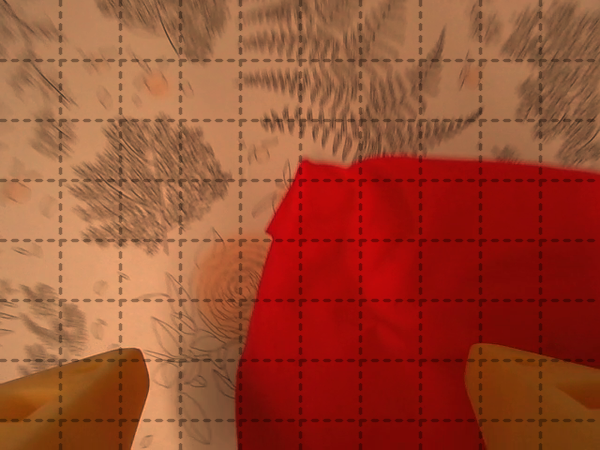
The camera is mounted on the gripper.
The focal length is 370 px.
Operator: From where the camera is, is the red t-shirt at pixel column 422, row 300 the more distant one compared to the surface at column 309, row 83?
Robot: No
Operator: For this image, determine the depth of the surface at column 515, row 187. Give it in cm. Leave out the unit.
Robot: 15.1
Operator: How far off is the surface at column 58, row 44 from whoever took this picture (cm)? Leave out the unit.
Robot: 15.9
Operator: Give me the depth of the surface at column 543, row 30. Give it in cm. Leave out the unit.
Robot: 17.5
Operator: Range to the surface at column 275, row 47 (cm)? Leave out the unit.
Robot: 16.5
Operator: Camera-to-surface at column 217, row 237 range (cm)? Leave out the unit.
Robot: 14.7
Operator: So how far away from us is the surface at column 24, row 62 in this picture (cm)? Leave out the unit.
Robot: 15.6
